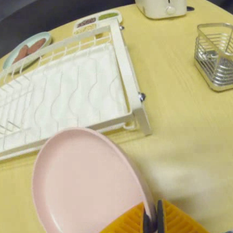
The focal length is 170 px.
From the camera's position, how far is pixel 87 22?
54.0cm

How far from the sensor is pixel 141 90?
0.310 m

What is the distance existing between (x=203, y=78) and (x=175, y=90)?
62 millimetres

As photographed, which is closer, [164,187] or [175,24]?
[164,187]

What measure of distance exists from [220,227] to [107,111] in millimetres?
272

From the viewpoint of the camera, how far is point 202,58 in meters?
0.259

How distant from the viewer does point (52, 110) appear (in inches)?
13.41

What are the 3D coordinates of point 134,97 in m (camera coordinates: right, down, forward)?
(0.020, -0.025, 0.196)

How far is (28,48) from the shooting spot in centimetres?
56.6

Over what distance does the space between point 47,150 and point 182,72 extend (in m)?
0.277

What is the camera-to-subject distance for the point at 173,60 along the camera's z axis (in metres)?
0.329

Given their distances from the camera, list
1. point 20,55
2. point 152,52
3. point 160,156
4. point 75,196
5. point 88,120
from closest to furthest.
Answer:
1. point 75,196
2. point 160,156
3. point 88,120
4. point 152,52
5. point 20,55

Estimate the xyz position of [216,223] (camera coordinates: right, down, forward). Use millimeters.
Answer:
(122, 159, 157)

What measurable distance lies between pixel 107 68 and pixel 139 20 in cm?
26.5

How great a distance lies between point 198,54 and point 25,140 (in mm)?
381

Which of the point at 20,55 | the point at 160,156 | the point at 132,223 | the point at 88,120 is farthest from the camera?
the point at 20,55

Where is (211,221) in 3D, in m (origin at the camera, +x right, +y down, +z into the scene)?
(0.117, 0.157, 0.160)

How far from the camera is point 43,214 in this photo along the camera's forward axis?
18.9cm

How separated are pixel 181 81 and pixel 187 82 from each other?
0.011 metres

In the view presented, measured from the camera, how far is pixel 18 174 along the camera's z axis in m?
0.306

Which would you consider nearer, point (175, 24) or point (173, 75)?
point (173, 75)

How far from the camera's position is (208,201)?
179 millimetres

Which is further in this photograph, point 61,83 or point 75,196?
point 61,83
